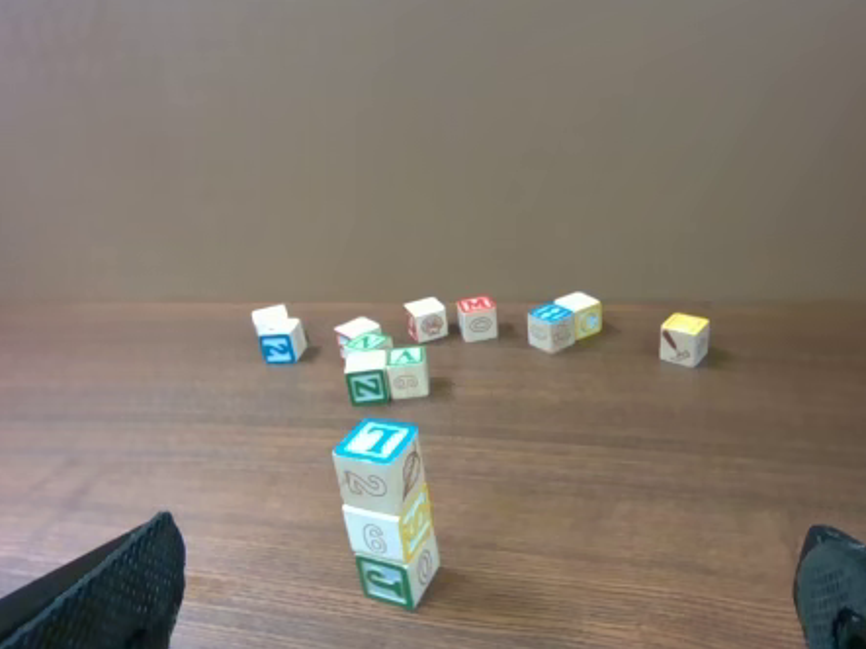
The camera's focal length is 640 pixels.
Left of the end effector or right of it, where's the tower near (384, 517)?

left

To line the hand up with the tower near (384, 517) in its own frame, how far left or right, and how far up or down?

49 mm left, 129 mm down

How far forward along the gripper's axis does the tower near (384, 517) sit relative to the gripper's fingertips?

around 154 mm

